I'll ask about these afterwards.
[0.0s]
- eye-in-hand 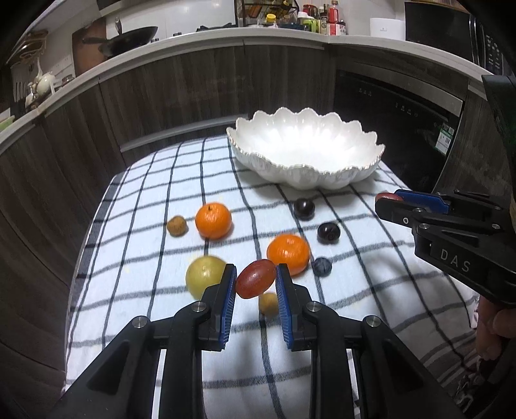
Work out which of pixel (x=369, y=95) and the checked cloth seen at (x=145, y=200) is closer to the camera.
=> the checked cloth seen at (x=145, y=200)
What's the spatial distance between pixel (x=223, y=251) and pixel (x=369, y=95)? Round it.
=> My estimate is 74 cm.
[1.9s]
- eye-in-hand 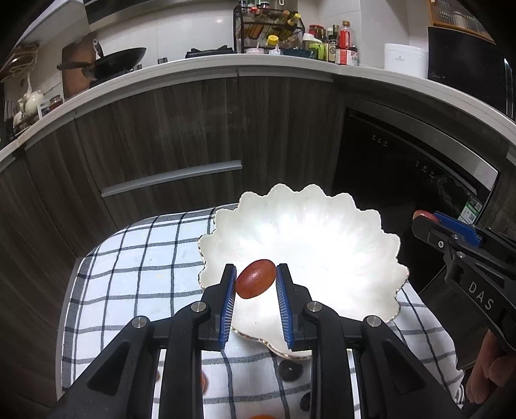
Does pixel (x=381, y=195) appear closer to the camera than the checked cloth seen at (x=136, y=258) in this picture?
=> no
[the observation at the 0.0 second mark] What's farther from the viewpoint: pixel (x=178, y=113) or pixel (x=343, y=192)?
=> I'd go with pixel (x=178, y=113).
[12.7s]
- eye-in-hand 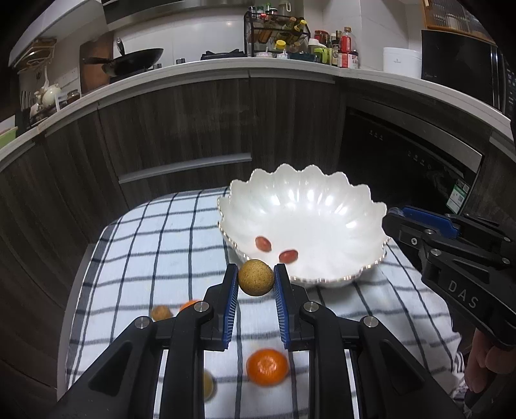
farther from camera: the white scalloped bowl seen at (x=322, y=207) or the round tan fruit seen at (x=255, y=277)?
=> The white scalloped bowl is deeper.
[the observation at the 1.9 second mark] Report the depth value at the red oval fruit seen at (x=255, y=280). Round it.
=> It's 11 cm away.
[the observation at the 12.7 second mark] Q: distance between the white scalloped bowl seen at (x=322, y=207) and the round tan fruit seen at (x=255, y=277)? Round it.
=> Somewhere around 32 cm.
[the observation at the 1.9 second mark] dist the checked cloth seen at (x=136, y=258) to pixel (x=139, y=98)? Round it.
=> I get 50 cm.
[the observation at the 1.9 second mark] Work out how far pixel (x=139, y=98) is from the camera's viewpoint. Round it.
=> The depth is 46 cm.
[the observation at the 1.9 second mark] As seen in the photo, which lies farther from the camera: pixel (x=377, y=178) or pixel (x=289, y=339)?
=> Probably pixel (x=377, y=178).
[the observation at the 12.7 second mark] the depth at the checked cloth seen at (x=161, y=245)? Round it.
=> 33 cm from the camera.
